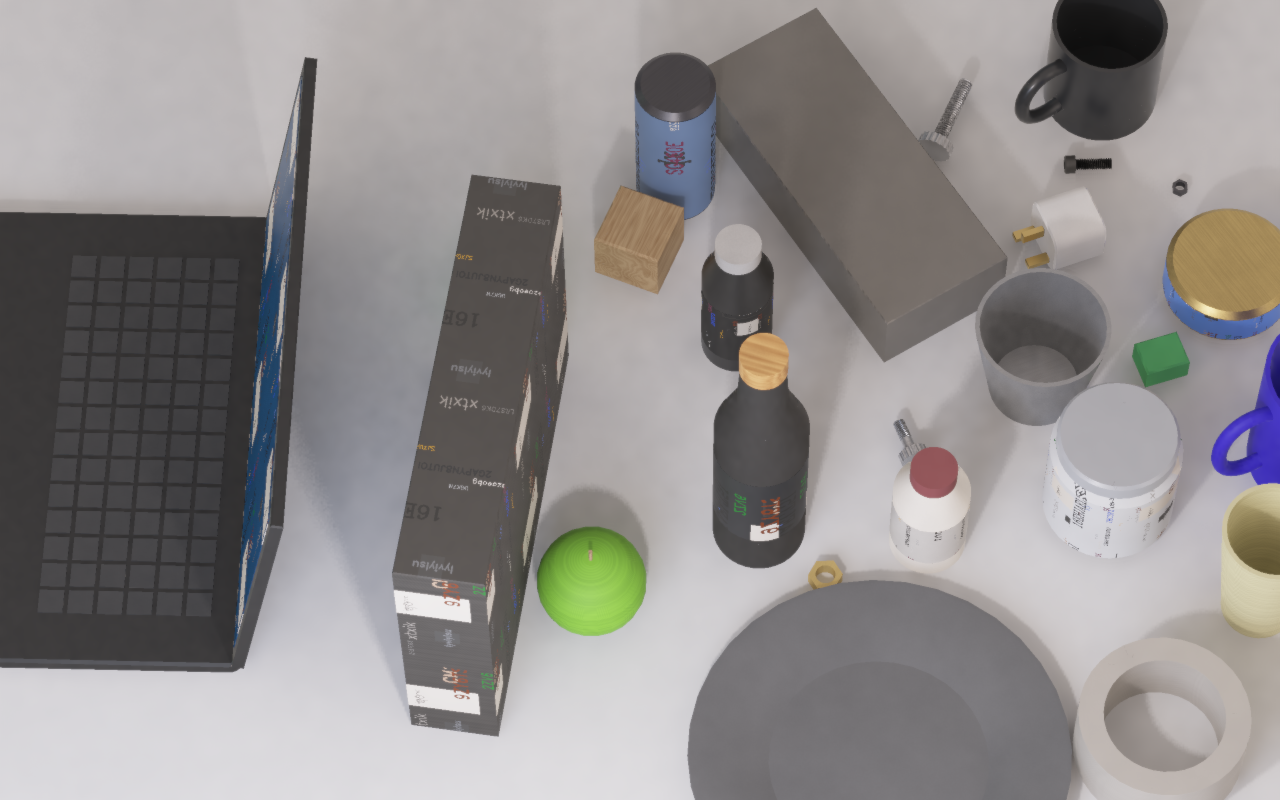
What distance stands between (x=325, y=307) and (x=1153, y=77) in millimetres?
573

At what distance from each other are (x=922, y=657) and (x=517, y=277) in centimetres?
36.6

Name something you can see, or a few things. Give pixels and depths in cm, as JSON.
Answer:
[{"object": "cup", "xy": [1040, 342], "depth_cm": 301.7}, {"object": "block", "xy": [639, 239], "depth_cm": 301.3}]

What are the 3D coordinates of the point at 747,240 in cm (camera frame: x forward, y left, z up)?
(291.8, -6.8, 10.2)

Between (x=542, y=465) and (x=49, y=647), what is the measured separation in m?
0.335

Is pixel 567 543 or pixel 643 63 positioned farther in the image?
pixel 643 63

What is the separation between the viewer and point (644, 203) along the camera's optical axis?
119.12 inches

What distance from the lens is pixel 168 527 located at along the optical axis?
9.684 ft

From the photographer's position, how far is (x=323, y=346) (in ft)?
9.936

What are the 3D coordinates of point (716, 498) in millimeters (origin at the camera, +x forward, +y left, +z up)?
(2901, -48, -62)

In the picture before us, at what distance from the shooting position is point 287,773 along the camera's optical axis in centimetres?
288.3

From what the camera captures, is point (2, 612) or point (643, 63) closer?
point (2, 612)

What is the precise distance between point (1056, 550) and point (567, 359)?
13.61 inches

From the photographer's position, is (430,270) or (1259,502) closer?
(1259,502)

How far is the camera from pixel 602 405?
3006 millimetres

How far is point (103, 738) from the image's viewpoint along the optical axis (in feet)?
9.500

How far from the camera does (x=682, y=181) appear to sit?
9.917 ft

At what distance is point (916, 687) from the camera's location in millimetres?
2903
